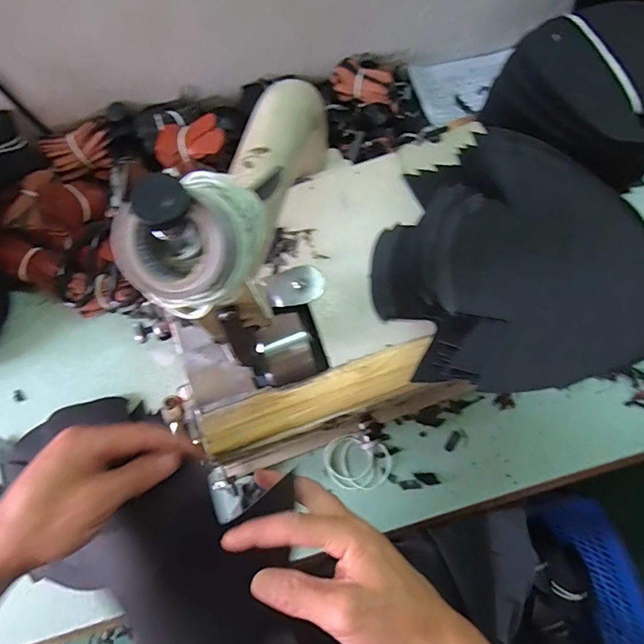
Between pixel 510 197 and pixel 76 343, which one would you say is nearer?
pixel 510 197

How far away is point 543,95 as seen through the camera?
475 mm

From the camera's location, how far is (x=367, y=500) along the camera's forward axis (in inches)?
18.68

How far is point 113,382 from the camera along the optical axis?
1.667 ft

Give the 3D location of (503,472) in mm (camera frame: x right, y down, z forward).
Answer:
(200, 166, 478)

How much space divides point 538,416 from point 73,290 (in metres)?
0.551

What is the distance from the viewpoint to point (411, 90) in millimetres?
581

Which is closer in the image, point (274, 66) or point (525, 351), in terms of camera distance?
point (525, 351)

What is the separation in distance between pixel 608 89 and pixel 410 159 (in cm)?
23.4

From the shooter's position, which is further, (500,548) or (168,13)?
(500,548)

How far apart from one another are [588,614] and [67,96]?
1.395 m

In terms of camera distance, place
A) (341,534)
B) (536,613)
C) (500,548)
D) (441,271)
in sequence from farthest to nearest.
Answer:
(536,613) → (500,548) → (441,271) → (341,534)

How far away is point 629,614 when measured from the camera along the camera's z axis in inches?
35.23

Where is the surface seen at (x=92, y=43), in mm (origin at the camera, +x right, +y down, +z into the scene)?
(-224, -272, 423)

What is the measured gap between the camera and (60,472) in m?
0.275

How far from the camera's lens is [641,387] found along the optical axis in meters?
0.490

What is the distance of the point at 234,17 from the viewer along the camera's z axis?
440 mm

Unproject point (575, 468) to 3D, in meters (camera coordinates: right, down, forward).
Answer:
(0.281, 0.163, 0.481)

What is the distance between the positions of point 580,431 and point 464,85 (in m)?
0.462

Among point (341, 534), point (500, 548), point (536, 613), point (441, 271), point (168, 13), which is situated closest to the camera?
point (341, 534)

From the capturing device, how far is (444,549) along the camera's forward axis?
478 millimetres

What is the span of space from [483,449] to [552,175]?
29.4cm

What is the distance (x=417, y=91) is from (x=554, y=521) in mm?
1012
